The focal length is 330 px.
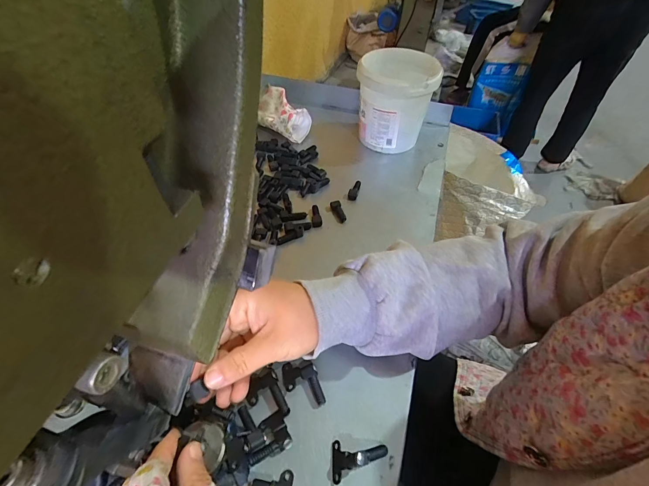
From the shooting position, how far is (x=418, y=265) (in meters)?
0.293

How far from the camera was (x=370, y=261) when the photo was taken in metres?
0.286

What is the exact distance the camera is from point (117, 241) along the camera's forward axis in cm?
8.2

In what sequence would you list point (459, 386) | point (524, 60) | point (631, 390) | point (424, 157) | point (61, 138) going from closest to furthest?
point (61, 138) < point (631, 390) < point (459, 386) < point (424, 157) < point (524, 60)

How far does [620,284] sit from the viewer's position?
21.3cm

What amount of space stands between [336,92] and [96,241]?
2.039ft

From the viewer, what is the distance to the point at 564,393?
0.227m

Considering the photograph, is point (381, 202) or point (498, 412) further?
point (381, 202)

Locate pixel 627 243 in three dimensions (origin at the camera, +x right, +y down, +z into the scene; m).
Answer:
(0.217, 0.000, 0.233)

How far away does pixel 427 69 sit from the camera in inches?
21.01

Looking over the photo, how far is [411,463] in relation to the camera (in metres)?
0.489

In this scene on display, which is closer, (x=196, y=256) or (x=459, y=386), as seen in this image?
(x=196, y=256)

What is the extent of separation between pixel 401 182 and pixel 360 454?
369mm

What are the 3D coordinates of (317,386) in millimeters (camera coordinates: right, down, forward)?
(-6, 129, 291)

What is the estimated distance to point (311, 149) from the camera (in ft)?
1.766

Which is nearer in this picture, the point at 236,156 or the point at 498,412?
the point at 236,156

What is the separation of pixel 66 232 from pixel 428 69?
59.1 cm

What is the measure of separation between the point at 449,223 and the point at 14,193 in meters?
0.751

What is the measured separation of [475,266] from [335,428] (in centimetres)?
19.0

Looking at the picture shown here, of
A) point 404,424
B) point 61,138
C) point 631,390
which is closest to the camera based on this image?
point 61,138

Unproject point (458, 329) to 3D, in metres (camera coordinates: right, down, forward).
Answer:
(0.124, 0.080, 0.301)

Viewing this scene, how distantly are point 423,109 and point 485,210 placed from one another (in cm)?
26.5

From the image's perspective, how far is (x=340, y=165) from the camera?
52.6 cm
